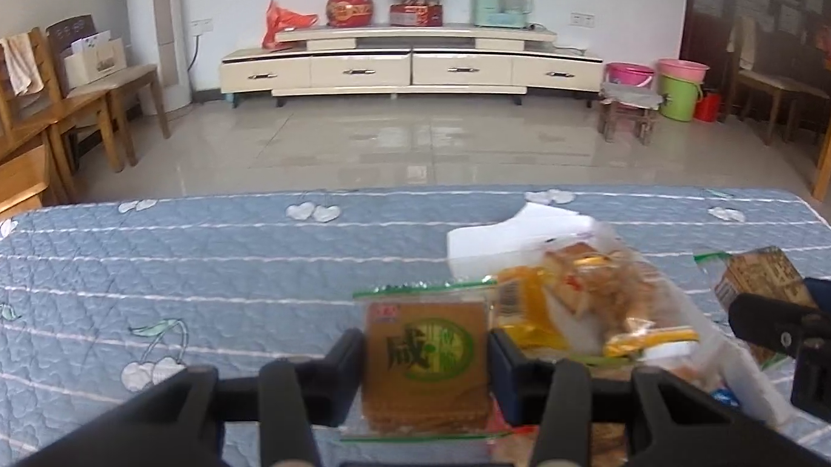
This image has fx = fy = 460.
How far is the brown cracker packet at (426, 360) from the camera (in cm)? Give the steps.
Actual size ≈ 4.0 cm
Edge pixels: (426, 292), (426, 432)
Apparent size = 432 − 292 = 140 px
Distance from the camera = focal length × actual size / apparent size = 460 × 4.0 / 140 = 13.1 cm
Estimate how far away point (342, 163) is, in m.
1.815
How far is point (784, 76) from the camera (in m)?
2.286
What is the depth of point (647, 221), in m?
0.511
